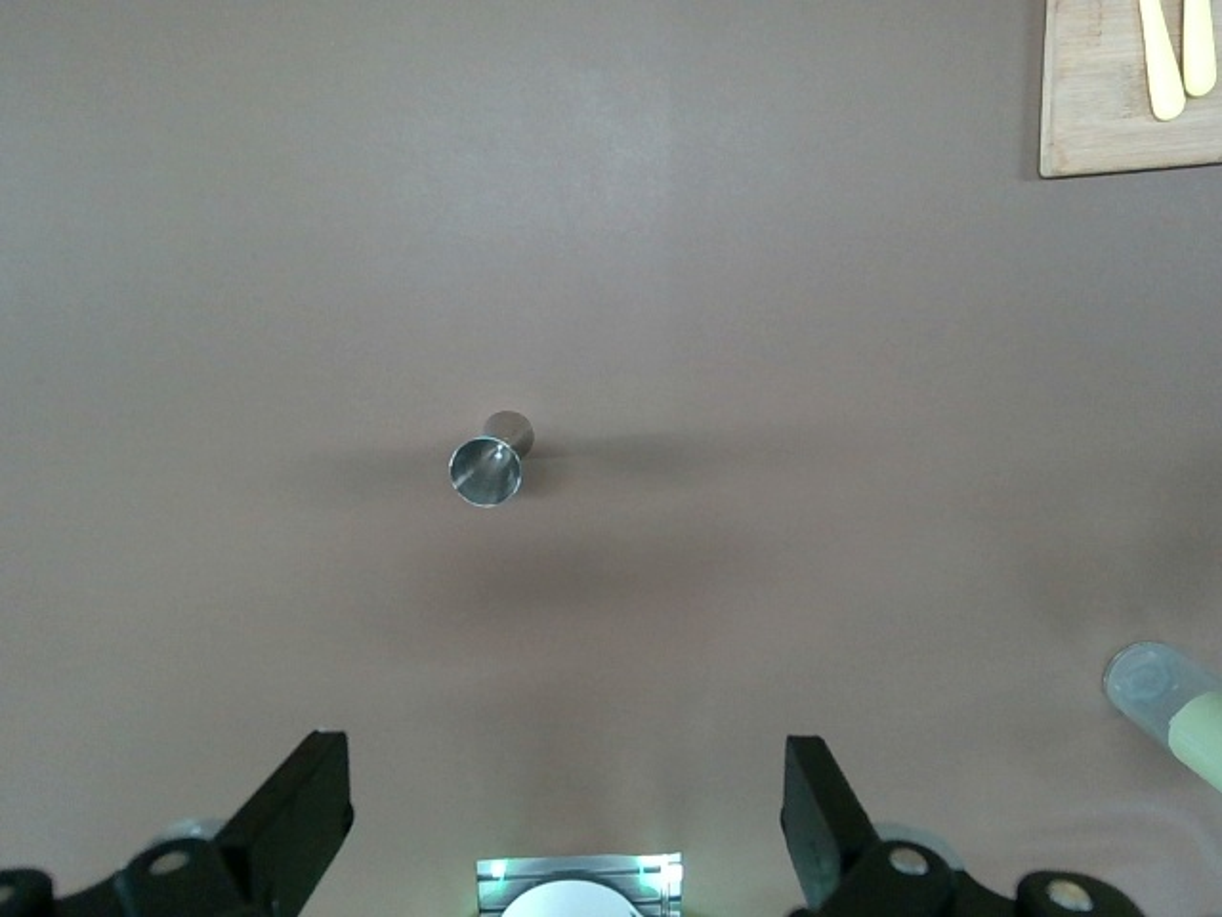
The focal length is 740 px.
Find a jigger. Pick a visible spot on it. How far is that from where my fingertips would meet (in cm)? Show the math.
Where the fingertips would meet: pixel (571, 746), depth ≈ 16.4 cm
Jigger: pixel (485, 467), depth ≈ 49.8 cm
Ahead = object depth − fingertip depth = 49.8 − 16.4 = 33.4 cm
Right of the fingertips ≈ -7.8 cm
Down from the fingertips ≈ -6.2 cm
Straight-line distance = √(ahead² + right² + down²) = √(33.4² + (-7.8)² + (-6.2)²) = 34.9 cm
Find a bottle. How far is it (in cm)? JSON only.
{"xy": [1156, 686], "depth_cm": 62.8}
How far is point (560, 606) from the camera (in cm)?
64.2
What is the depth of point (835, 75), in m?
0.54
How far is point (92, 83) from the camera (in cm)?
52.6
